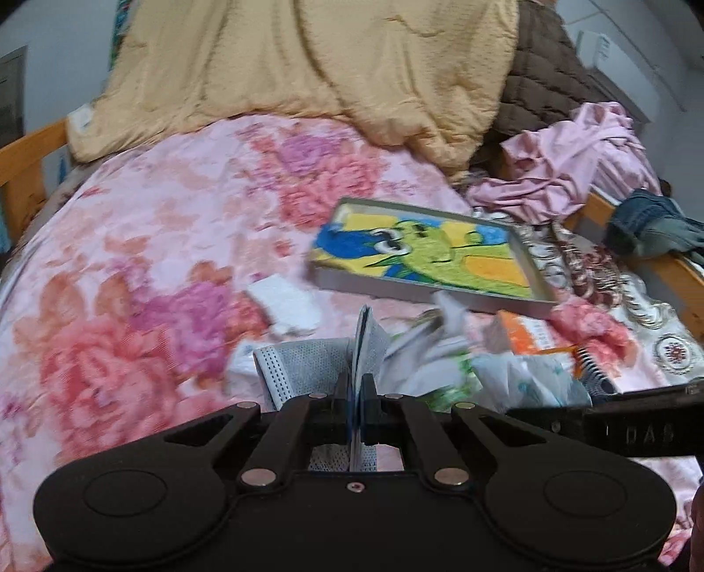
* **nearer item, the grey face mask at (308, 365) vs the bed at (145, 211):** the grey face mask
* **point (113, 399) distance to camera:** 7.4 inches
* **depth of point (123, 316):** 9.9 inches
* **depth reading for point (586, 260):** 19.1 inches
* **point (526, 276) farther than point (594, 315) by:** 4.4 inches
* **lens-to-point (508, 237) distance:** 24.0 inches
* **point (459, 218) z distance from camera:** 24.6 inches
